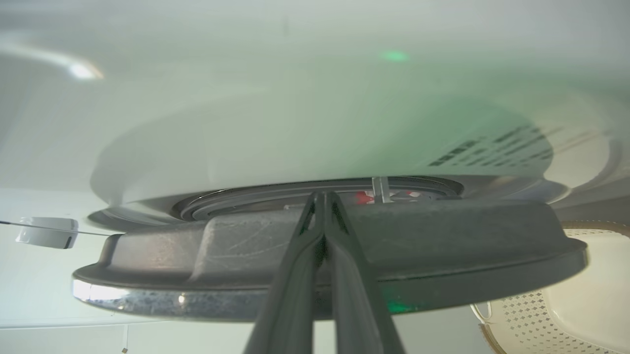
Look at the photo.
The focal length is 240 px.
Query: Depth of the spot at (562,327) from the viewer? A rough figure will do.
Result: about 0.37 metres
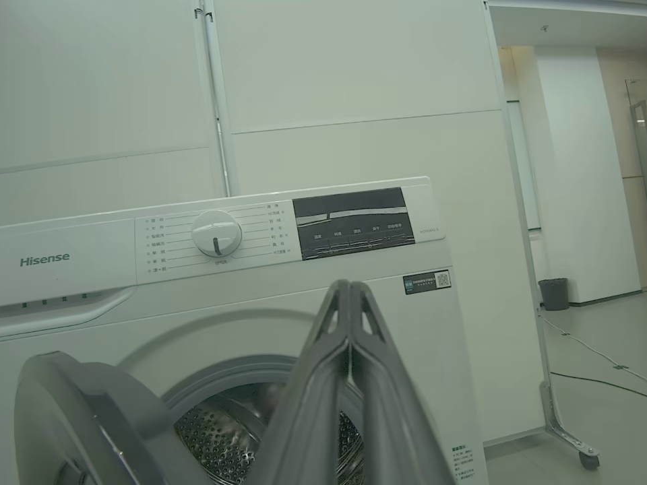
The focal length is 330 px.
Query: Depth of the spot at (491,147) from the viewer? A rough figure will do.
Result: about 0.98 metres
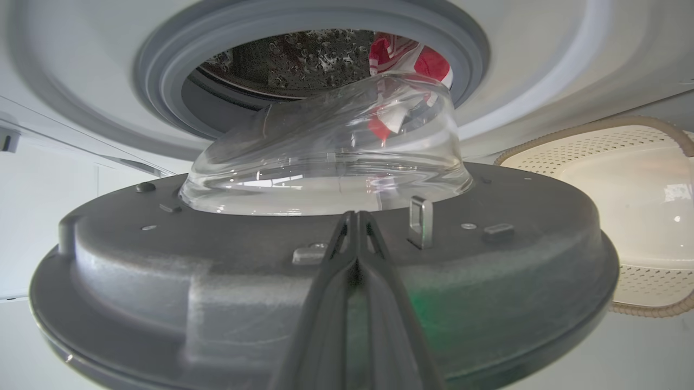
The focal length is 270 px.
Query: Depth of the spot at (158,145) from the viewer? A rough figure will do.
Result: about 0.29 metres
